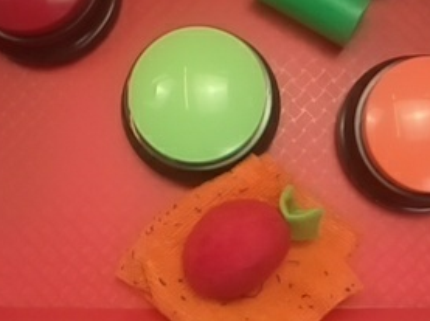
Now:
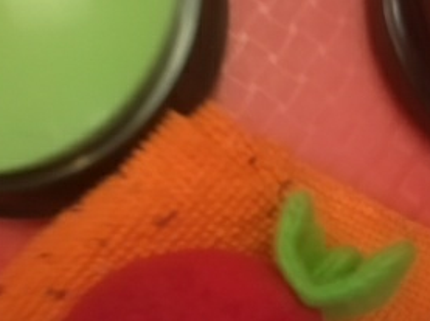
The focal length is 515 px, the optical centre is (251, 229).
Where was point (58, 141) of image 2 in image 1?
[214, 156]
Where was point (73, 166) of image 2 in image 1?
[213, 166]
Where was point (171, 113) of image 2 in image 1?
[252, 154]
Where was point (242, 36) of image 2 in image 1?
[283, 129]
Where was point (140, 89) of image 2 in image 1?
[244, 144]
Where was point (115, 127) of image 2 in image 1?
[232, 155]
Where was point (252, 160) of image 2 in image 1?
[277, 175]
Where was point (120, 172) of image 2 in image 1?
[230, 171]
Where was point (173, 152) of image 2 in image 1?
[249, 168]
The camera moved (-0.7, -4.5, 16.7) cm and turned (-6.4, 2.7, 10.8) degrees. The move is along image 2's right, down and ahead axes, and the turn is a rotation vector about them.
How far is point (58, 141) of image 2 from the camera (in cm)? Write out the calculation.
In image 1: (214, 156)
Lens distortion: small
With the camera's turn undone = (214, 156) rotated by (6.4, -2.7, -10.8) degrees = (170, 107)
Disparity in x = 170 - 58 = 112 px
Pixels from centre = 170 - 251 = -81 px
Depth = (focal length * move right - pixels from centre * move ahead) / disparity = (515 * (-0.7) - (-81) * 16.7) / 112 = (-360.5 - (-1352.7)) / 112 = 992.2 / 112 = 8.9 cm
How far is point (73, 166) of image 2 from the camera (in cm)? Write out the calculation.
In image 1: (213, 166)
Lens distortion: small
With the camera's turn undone = (213, 166) rotated by (6.4, -2.7, -10.8) degrees = (171, 117)
Disparity in x = 171 - 73 = 98 px
Pixels from centre = 171 - 251 = -80 px
Depth = (focal length * move right - pixels from centre * move ahead) / disparity = (515 * (-0.7) - (-80) * 16.7) / 98 = (-360.5 - (-1336)) / 98 = 975.5 / 98 = 10.0 cm
